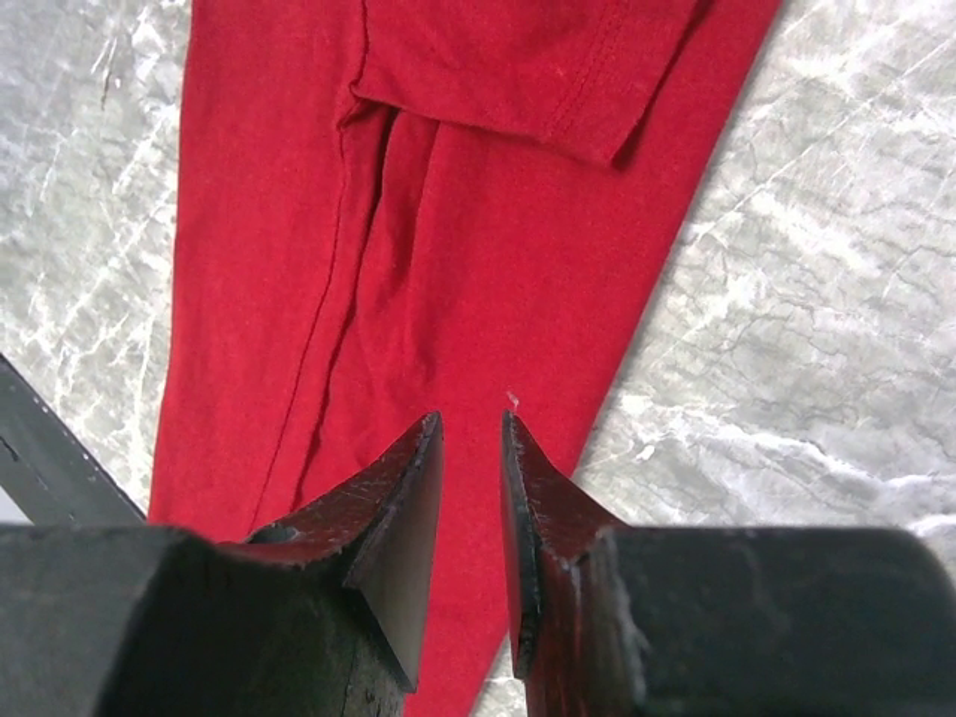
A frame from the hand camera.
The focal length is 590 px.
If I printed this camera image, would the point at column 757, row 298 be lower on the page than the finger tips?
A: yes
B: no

B

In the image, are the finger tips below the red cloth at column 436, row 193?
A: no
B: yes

B

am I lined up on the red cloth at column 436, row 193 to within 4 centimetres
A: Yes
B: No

A

